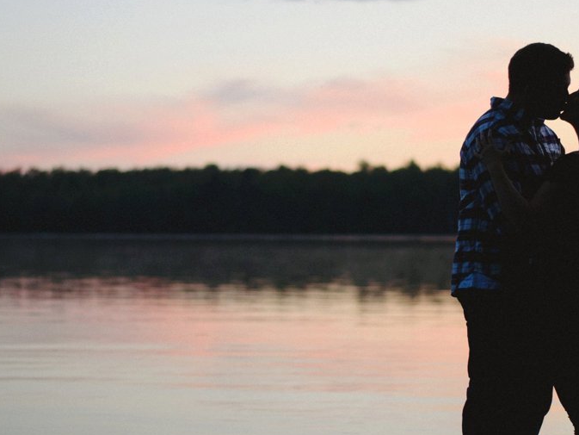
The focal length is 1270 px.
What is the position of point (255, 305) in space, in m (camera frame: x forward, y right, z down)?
(27.09, -0.73, 1.87)

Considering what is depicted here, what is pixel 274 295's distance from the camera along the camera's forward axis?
30591mm

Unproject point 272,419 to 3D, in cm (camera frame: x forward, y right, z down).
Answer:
(1181, -16, 187)

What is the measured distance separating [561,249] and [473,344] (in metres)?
0.57

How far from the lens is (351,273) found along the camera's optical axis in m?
44.4

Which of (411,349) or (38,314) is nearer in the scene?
(411,349)

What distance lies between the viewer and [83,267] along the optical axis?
51.2 meters

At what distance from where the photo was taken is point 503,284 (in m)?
5.40

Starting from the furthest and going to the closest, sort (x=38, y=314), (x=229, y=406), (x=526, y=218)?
1. (x=38, y=314)
2. (x=229, y=406)
3. (x=526, y=218)

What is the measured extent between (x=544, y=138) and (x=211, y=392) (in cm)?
849

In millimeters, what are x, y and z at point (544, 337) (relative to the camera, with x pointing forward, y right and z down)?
(5485, 1095, 514)

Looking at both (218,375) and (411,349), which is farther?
(411,349)

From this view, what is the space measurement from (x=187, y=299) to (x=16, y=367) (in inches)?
524

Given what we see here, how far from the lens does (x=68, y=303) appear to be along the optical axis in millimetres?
27400

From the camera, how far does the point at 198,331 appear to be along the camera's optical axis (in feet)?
68.0

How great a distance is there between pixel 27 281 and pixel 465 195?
3376cm

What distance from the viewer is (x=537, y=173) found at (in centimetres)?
548

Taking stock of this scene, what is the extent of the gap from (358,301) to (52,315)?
24.1ft

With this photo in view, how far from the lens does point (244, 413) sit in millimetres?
12129

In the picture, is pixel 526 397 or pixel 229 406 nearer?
pixel 526 397

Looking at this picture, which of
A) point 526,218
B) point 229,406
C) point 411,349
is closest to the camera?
point 526,218

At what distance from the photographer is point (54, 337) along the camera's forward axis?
64.3ft

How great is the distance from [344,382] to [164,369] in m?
2.44
